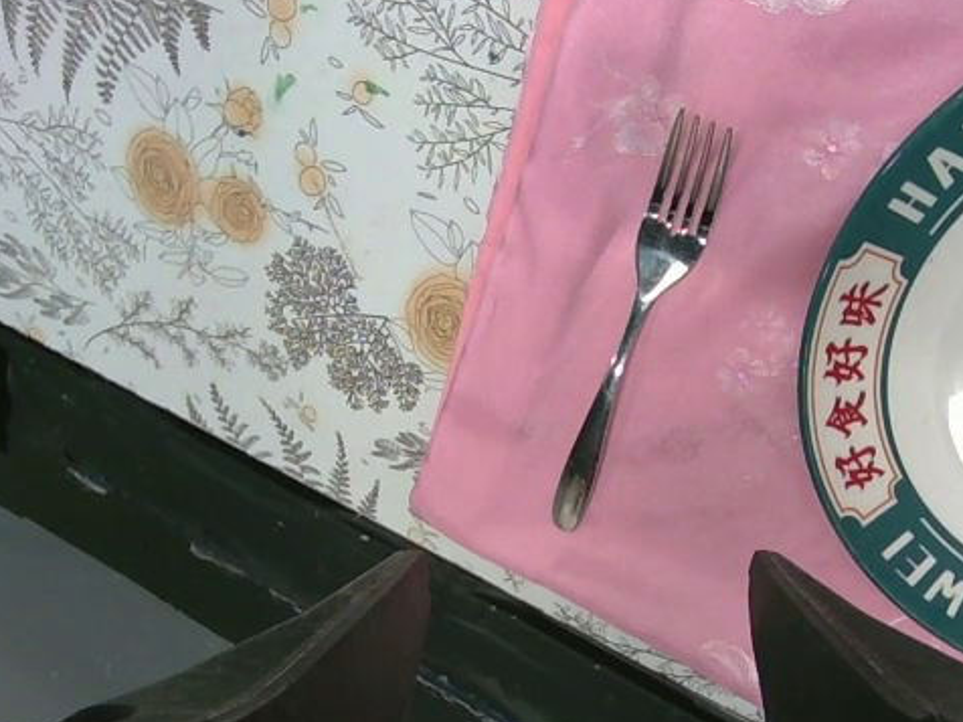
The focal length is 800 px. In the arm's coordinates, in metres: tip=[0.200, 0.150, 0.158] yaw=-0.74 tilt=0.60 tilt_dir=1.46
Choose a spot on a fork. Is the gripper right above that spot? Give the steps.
Fork: pixel (670, 235)
Spot straight below the gripper: (748, 374)
Offset right in the image ≈ -0.028 m
Offset up in the image ≈ 0.044 m
Image right, in the arm's axes = (cos(yaw), sin(yaw)) = (cos(-0.74), sin(-0.74)) = (0.738, -0.674)
Image up, in the arm's axes = (-sin(yaw), cos(yaw)) = (0.674, 0.738)
Move = offset right × image right + offset up × image up = -0.028 × (0.738, -0.674) + 0.044 × (0.674, 0.738) = (0.009, 0.051) m
Goal = tip + move = (0.200, 0.150) + (0.009, 0.051) = (0.209, 0.201) m
Distance to move = √(0.009² + 0.051²) = 0.052 m
Lined up (within 0.02 m)? 0.052 ≥ 0.02, so no
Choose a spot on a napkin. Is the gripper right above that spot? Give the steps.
Napkin: pixel (824, 67)
Spot straight below the gripper: (748, 374)
Offset right in the image ≈ 0.016 m
Offset up in the image ≈ 0.094 m
Image right, in the arm's axes = (cos(yaw), sin(yaw)) = (cos(-0.74), sin(-0.74)) = (0.738, -0.674)
Image up, in the arm's axes = (-sin(yaw), cos(yaw)) = (0.674, 0.738)
Move = offset right × image right + offset up × image up = 0.016 × (0.738, -0.674) + 0.094 × (0.674, 0.738) = (0.075, 0.059) m
Goal = tip + move = (0.200, 0.150) + (0.075, 0.059) = (0.275, 0.209) m
Distance to move = √(0.075² + 0.059²) = 0.095 m
Lined up (within 0.02 m)? 0.095 ≥ 0.02, so no
